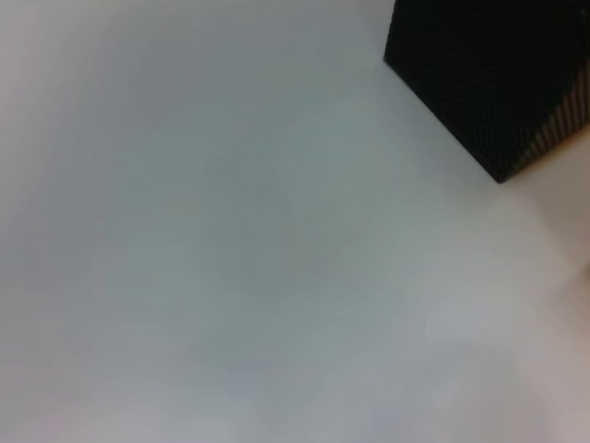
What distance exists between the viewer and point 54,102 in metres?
0.26

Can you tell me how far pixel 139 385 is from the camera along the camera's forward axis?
0.22 metres

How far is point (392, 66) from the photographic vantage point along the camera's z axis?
261 mm

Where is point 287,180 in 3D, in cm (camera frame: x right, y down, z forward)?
(-0.3, -1.6, 24.6)

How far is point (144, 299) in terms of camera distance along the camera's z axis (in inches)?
9.04

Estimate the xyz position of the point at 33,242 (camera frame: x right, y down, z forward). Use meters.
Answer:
(-0.094, 0.008, 0.238)

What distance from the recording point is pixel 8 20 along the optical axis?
0.27 m

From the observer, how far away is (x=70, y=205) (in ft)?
0.80

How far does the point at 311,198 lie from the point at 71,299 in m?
0.09

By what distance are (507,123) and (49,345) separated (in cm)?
17.2

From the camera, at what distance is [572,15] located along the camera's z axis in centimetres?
16.7

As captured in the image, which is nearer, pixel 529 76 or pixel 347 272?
pixel 529 76

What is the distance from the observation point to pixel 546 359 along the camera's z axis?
22.1cm

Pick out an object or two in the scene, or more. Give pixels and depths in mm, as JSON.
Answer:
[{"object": "holder", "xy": [512, 49], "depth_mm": 195}]

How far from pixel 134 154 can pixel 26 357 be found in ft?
0.27

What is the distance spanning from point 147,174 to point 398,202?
95 mm

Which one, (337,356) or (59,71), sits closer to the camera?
(337,356)

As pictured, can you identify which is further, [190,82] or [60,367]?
[190,82]
